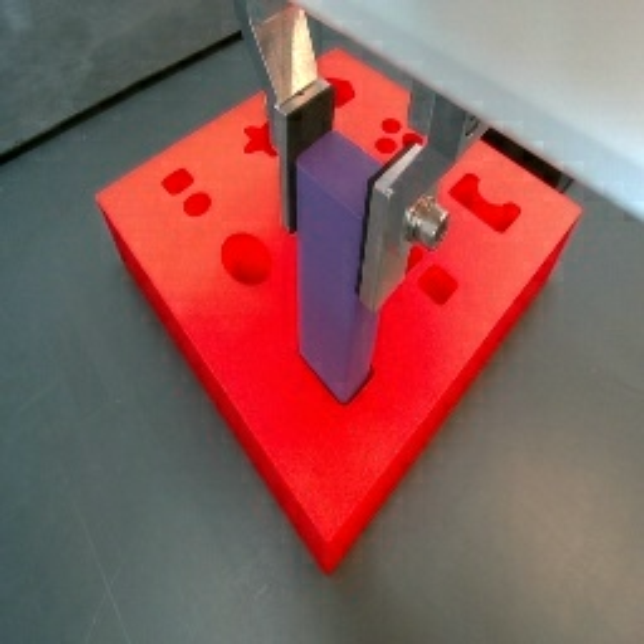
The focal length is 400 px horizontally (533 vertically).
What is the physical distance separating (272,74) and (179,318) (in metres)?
0.124

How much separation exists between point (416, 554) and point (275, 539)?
0.074m

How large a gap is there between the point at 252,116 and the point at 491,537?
10.49 inches

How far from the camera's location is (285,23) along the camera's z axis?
11.8 cm

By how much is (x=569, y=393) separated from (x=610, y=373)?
0.032 metres

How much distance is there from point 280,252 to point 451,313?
0.101 m

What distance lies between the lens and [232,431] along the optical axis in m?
0.237

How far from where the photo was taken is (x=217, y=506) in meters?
0.217

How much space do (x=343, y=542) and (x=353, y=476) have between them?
2.7 cm

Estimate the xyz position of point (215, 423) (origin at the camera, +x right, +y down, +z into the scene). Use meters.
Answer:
(-0.060, 0.045, 0.240)

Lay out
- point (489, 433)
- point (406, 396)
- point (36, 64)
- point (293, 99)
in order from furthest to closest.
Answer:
point (36, 64), point (489, 433), point (406, 396), point (293, 99)

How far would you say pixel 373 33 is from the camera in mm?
79

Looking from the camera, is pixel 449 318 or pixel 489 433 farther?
pixel 489 433

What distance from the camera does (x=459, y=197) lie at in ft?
0.896

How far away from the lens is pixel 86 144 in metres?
0.377

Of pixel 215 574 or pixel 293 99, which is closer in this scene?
pixel 293 99

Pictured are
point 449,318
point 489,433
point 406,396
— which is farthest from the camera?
point 489,433

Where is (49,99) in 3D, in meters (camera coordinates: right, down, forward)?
(-0.255, -0.163, 0.375)

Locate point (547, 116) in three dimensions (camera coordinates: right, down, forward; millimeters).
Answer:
(38, -26, 64)

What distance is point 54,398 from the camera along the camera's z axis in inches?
9.80

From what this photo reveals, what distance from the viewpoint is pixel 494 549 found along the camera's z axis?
204 millimetres

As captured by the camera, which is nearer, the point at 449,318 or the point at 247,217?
the point at 449,318

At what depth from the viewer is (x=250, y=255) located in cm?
25.1
